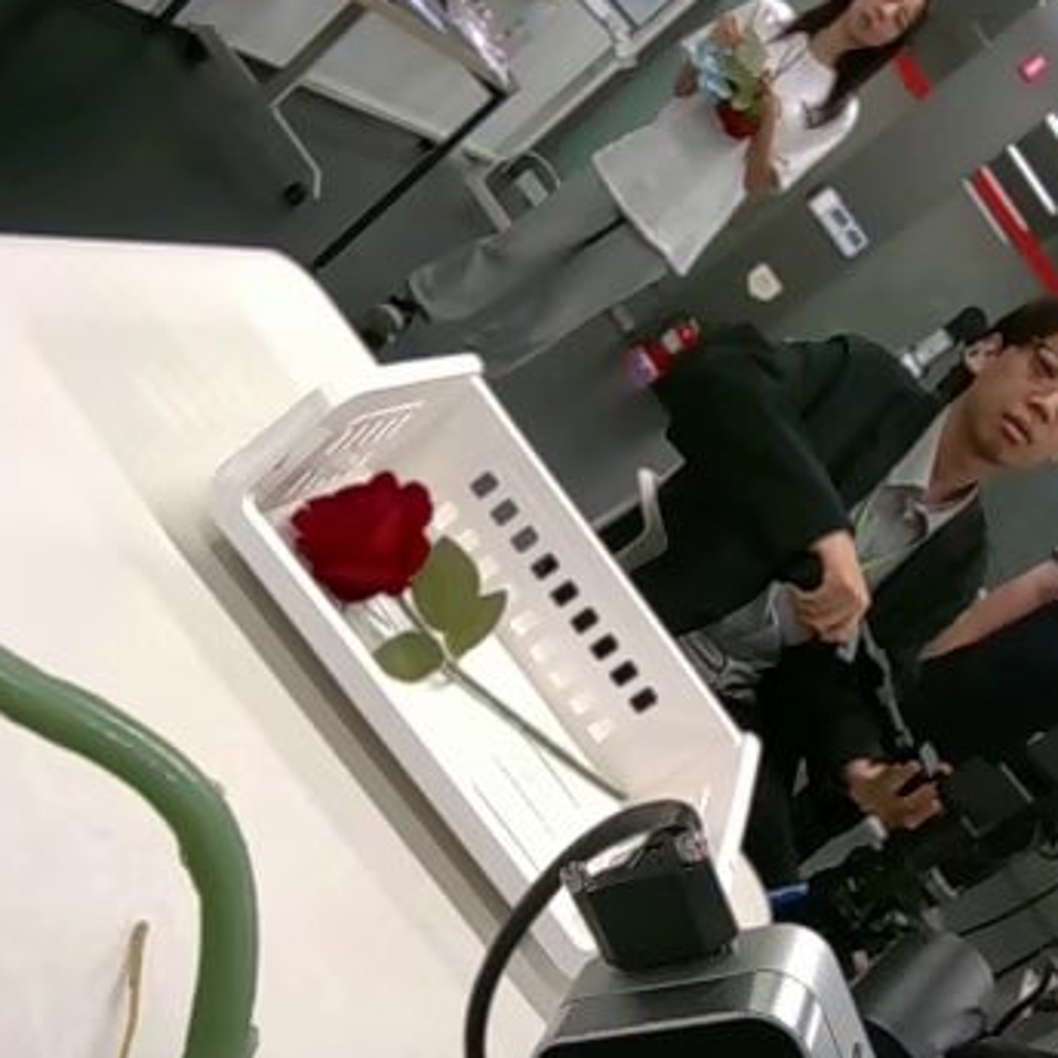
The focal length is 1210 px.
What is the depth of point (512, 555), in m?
0.901
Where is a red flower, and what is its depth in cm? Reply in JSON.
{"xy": [376, 536], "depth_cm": 71.3}
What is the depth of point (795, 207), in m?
5.596
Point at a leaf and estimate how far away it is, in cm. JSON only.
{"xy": [450, 582], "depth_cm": 75.5}
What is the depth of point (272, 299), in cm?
95.1
